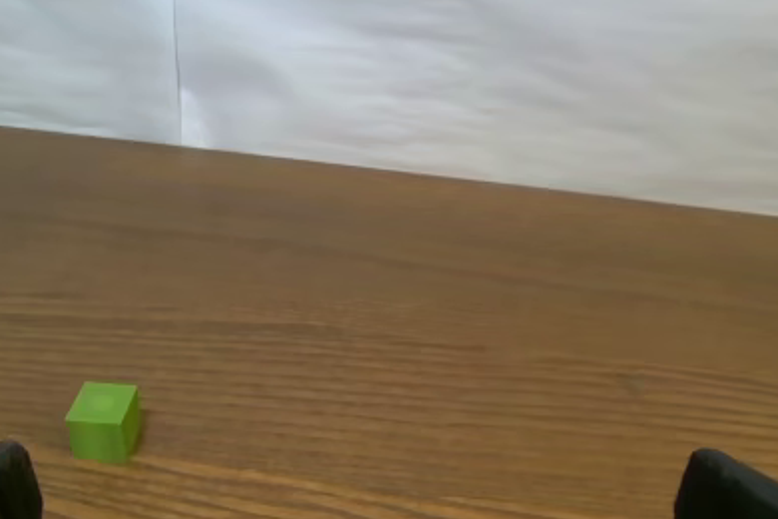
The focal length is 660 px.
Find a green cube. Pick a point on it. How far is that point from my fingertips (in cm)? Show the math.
Where the fingertips would meet: pixel (356, 483), depth ≈ 9.9 cm
Green cube: pixel (102, 418), depth ≈ 30.6 cm
Forward = object depth - fingertip depth = 30.6 - 9.9 = 20.7 cm
Right of the fingertips ≈ -11.8 cm
Down from the fingertips ≈ 3.3 cm
Straight-line distance = √(forward² + right² + down²) = √(20.7² + (-11.8)² + 3.3²) = 24.1 cm
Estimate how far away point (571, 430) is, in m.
0.358
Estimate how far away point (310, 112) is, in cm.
61.3
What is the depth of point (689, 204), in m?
0.618
